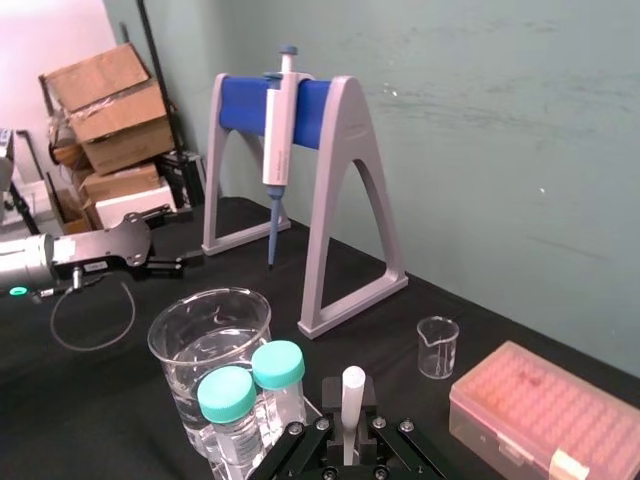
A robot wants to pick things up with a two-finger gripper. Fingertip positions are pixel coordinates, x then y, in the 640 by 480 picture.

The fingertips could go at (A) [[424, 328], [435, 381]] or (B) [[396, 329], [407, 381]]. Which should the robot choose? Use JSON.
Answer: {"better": "A", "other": "slips"}

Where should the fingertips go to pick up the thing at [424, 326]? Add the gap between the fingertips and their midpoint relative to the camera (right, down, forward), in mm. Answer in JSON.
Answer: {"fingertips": [[405, 348], [467, 356]], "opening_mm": 60, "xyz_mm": [111, 105, 389]}

